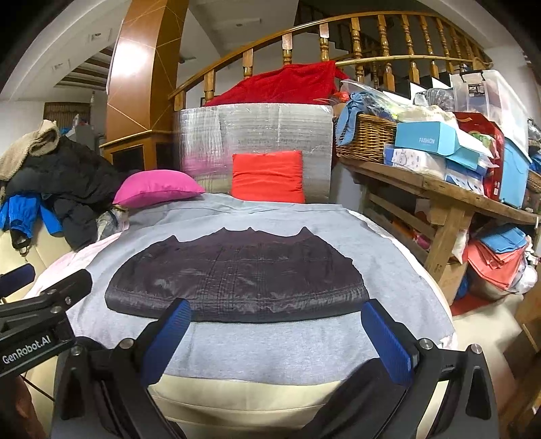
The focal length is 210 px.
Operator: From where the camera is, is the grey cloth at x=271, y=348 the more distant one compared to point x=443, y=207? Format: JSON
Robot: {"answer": false}
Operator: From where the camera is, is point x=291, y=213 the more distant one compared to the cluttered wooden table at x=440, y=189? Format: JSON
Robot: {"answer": true}
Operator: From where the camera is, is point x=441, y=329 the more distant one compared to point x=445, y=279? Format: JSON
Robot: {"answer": false}
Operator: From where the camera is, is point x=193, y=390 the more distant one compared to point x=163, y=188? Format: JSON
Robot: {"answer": false}
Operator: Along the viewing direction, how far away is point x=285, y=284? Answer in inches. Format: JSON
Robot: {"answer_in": 14.1}
